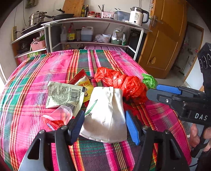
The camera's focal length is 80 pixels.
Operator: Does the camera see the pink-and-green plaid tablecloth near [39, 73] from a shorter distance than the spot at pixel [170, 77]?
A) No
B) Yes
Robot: B
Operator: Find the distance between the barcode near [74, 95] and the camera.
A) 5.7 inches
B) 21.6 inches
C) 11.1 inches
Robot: A
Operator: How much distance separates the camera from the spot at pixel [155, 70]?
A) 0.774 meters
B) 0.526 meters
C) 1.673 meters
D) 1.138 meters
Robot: D
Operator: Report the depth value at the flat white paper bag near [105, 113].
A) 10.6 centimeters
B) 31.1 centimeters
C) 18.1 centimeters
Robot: A
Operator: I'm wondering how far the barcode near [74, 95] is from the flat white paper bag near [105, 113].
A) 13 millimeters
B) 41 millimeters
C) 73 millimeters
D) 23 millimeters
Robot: C
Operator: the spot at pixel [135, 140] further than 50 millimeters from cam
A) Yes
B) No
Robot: A
